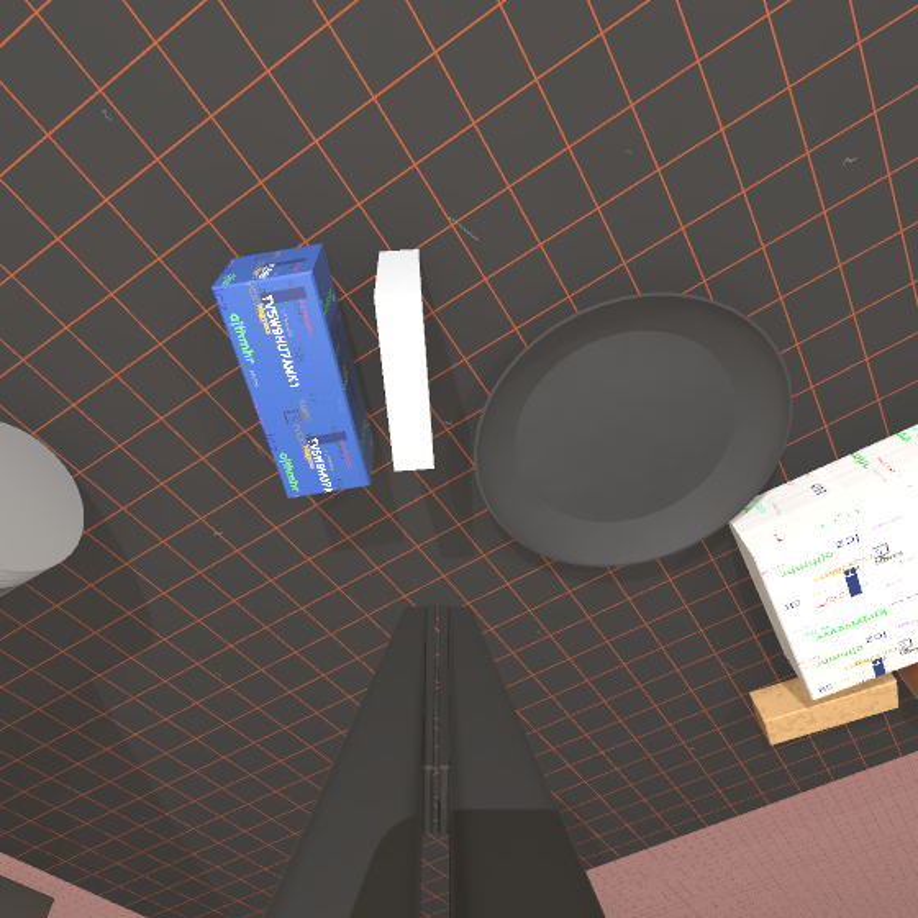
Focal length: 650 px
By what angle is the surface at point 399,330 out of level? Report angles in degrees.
0
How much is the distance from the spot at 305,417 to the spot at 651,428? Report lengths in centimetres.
14.7
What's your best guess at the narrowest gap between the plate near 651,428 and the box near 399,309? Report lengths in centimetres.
1.9
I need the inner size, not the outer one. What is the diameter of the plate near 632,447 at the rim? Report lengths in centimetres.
13.2
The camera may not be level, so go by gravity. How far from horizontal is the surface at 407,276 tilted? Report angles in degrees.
90
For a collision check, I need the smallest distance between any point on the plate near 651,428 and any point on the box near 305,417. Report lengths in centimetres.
4.2
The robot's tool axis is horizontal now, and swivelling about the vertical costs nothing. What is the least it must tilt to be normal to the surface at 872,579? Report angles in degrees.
90
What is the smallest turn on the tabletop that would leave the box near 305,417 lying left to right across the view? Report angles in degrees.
82
